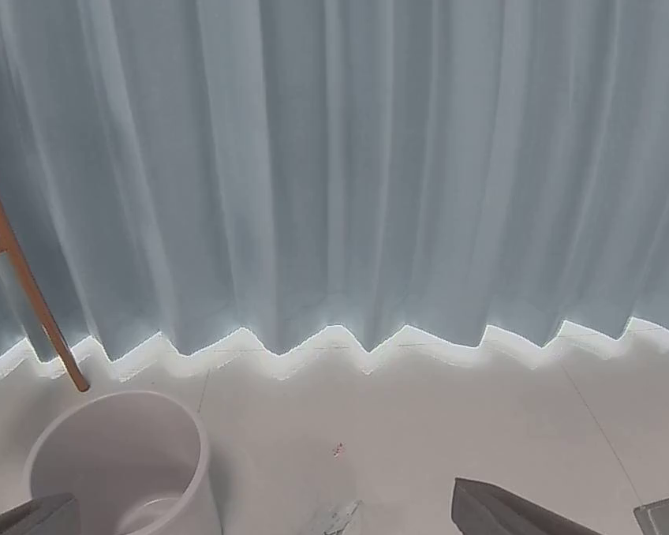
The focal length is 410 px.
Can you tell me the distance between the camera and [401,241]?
809 millimetres

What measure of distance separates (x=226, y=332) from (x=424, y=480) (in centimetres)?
52.7

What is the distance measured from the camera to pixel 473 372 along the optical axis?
2.838ft

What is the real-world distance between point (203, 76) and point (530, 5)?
55.7cm

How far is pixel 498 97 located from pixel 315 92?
31.4 centimetres

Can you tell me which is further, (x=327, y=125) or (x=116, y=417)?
(x=327, y=125)

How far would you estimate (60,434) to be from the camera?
454 mm

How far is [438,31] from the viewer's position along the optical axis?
61.5cm

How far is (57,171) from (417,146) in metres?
0.66

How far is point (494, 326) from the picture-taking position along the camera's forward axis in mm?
922

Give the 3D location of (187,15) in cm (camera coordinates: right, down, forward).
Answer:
(-22.3, -41.3, 58.2)

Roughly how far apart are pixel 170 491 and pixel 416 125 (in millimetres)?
726

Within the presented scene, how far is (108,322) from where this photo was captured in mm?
811

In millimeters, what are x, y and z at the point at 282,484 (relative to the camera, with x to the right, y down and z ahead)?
(-78, 356, 616)

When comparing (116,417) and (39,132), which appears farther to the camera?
(39,132)

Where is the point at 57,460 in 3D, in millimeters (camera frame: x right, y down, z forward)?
(-381, 268, 453)

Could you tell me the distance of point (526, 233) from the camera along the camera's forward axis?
80.3 centimetres

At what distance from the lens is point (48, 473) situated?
1.410 ft

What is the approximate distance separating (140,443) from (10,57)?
2.235ft

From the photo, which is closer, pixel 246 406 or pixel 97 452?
pixel 97 452

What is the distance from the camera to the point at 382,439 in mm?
705
